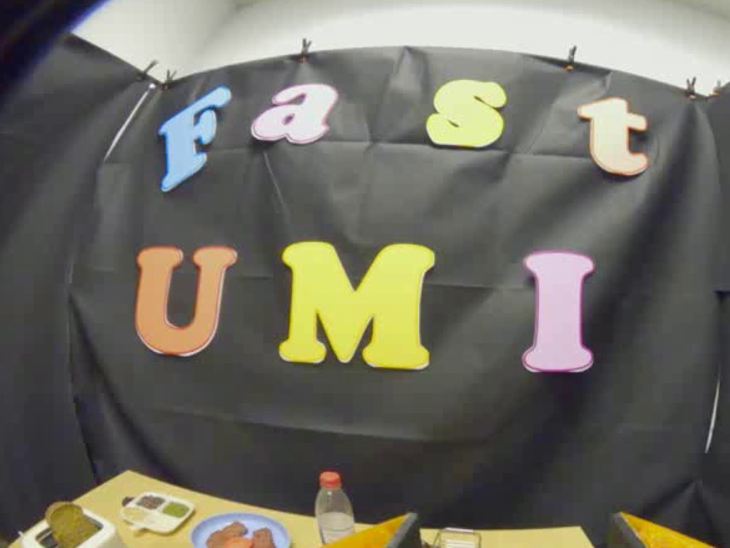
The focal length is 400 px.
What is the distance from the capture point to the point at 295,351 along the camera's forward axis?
36.60 inches

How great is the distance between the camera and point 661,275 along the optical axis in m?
0.739

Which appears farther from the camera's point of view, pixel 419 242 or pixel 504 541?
pixel 419 242

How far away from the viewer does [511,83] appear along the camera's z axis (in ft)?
3.069

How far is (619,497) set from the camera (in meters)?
0.676

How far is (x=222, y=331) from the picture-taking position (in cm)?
96.6

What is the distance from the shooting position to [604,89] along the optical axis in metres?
0.874

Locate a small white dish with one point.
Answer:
(159, 511)

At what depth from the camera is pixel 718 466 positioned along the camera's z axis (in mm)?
541

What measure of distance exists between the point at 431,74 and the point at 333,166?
393 millimetres

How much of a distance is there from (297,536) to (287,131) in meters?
1.080

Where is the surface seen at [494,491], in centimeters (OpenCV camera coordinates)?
(26.9, 58.2, 77.7)

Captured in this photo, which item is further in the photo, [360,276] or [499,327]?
[360,276]

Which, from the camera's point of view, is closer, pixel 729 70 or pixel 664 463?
pixel 664 463

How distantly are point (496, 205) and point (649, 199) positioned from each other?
1.228 ft

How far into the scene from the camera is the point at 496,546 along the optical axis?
0.568 meters

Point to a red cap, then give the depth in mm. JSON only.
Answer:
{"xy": [331, 481], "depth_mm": 535}

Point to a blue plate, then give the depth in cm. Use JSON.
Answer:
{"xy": [243, 542], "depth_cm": 57.2}

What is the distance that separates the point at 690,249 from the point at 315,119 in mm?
1032

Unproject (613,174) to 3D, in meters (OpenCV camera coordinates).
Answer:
(0.573, -0.312, 0.829)
